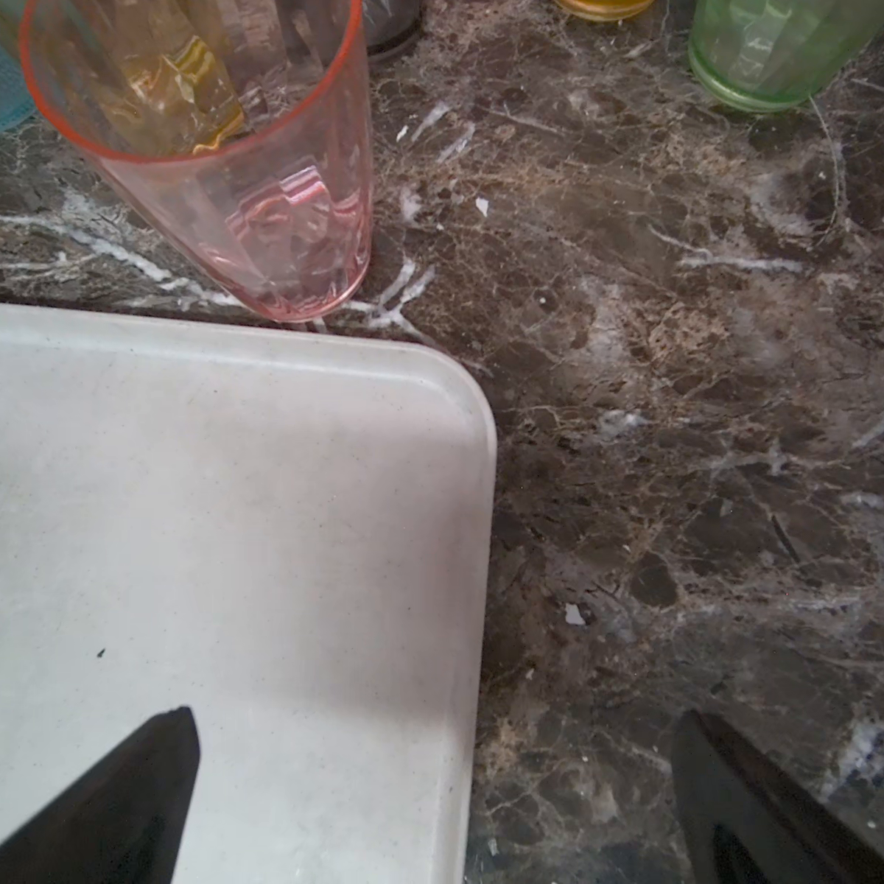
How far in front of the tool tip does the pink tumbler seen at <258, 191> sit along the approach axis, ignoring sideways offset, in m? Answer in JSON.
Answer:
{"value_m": 0.076}
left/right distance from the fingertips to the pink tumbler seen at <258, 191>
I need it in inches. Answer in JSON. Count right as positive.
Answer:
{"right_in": -1.7}
